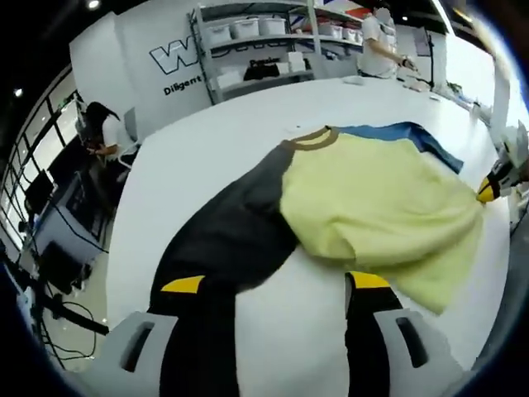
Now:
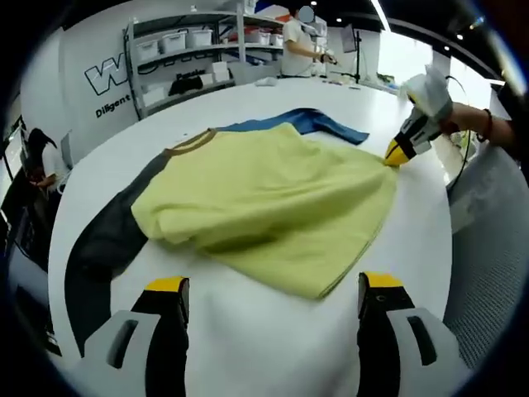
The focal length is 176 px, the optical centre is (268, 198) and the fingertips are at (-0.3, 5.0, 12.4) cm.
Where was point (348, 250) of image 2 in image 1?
[457, 277]
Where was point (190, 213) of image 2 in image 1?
[368, 232]
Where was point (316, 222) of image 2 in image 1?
[442, 250]
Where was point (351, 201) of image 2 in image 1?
[462, 234]
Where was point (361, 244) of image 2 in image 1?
[464, 273]
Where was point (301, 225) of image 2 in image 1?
[437, 252]
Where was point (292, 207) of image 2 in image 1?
[444, 237]
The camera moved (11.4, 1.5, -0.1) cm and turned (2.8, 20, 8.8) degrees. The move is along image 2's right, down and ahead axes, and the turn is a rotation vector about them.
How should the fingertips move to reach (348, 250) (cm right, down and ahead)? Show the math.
In image 1: (457, 277)
Lens distortion: too large to triangulate
Depth by eye ≈ 17.0 cm
Right of the camera ≈ 8.7 cm
Down from the camera ≈ 5.5 cm
From the fingertips = (right, down, depth) - fingertips = (8.7, 5.5, 17.0) - (-0.3, 5.0, 12.4) = (9.0, 0.5, 4.6) cm
Between the fingers? no
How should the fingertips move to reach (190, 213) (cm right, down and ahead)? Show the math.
In image 1: (368, 232)
Lens distortion: too large to triangulate
Depth by eye ≈ 16.5 cm
Right of the camera ≈ -7.9 cm
Down from the camera ≈ 1.5 cm
From the fingertips = (right, down, depth) - fingertips = (-7.9, 1.5, 16.5) - (-0.3, 5.0, 12.4) = (-7.6, -3.5, 4.1) cm
Between the fingers? no
